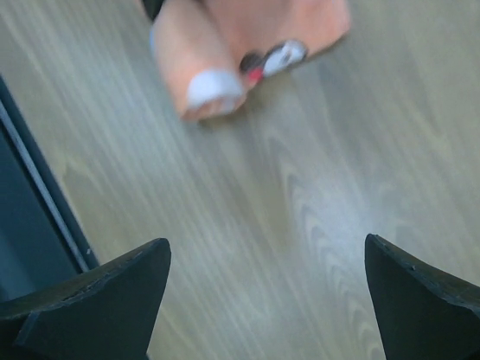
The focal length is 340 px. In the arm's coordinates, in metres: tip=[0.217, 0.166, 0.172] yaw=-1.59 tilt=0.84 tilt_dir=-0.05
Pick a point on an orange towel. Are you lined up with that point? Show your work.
Orange towel: at (221, 41)
Going straight down, the gripper lands at: (267, 215)
Error right in the image ~ -0.034 m
Error up in the image ~ 0.138 m
Image right, in the arm's axes = (cos(yaw), sin(yaw)) = (cos(-1.59), sin(-1.59)) = (-0.019, -1.000)
Image up, in the arm's axes = (-sin(yaw), cos(yaw)) = (1.000, -0.019)
Move = error right * image right + error up * image up = -0.034 * (-0.019, -1.000) + 0.138 * (1.000, -0.019) = (0.139, 0.031) m
Goal = tip + move = (0.217, 0.166) + (0.139, 0.031) = (0.356, 0.197) m
Distance to move = sqrt(0.139**2 + 0.031**2) = 0.142 m
Lined up (within 0.02 m)? 0.142 >= 0.02, so no
